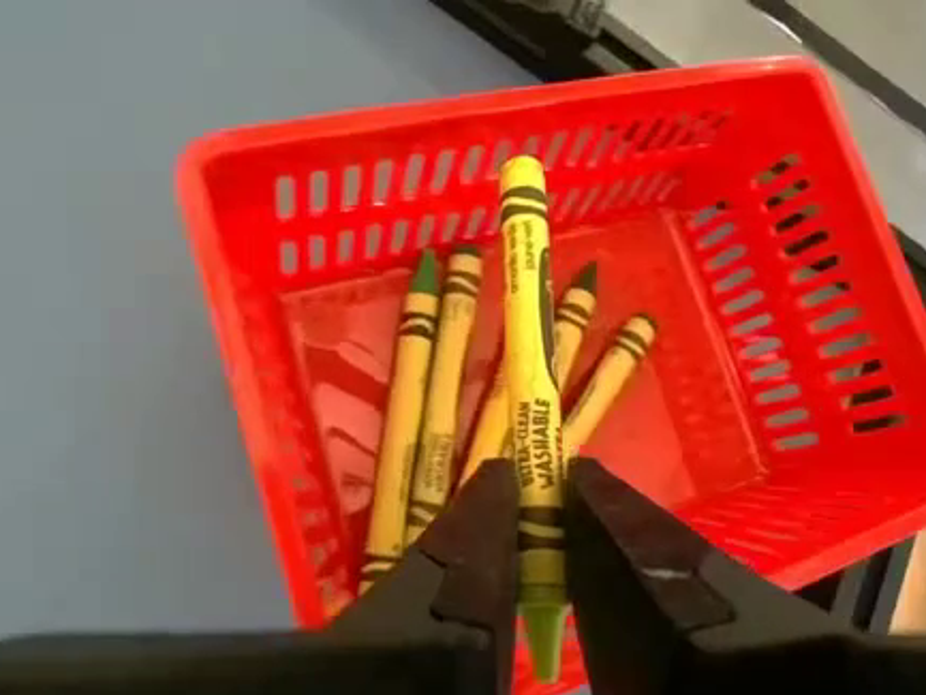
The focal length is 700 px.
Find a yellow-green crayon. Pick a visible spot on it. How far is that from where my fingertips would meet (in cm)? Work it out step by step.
Where the fingertips would meet: pixel (540, 503), depth ≈ 10.9 cm
Yellow-green crayon: pixel (535, 409), depth ≈ 10.7 cm
Forward = object depth − fingertip depth = 10.7 − 10.9 = -0.2 cm
Right of the fingertips ≈ -0.1 cm
Down from the fingertips ≈ -1.5 cm
Total distance = √(forward² + right² + down²) = √((-0.2)² + (-0.1)² + (-1.5)²) = 1.5 cm
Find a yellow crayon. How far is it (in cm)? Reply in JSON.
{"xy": [430, 482], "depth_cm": 16.7}
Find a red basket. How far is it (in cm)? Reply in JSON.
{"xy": [788, 426], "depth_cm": 19.9}
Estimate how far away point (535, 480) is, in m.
0.102
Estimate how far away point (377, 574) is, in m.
0.162
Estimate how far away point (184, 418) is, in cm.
16.7
